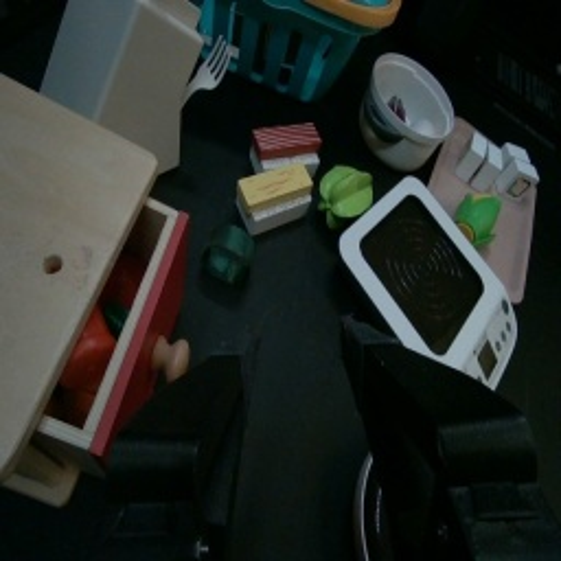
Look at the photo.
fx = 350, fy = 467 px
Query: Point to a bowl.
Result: (410, 99)
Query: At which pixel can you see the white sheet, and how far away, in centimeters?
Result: I don't see the white sheet anywhere in the frame.
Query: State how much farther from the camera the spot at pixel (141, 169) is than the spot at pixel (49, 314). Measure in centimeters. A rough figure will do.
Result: Compared with the spot at pixel (49, 314), the spot at pixel (141, 169) is farther from the lens by 4 cm.
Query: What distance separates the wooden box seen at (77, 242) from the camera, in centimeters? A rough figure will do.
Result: The range from the camera to the wooden box seen at (77, 242) is 18 cm.
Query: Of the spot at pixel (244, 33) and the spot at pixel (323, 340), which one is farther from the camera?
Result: In terms of distance to the camera, between the spot at pixel (323, 340) and the spot at pixel (244, 33) the larger belongs to the spot at pixel (244, 33).
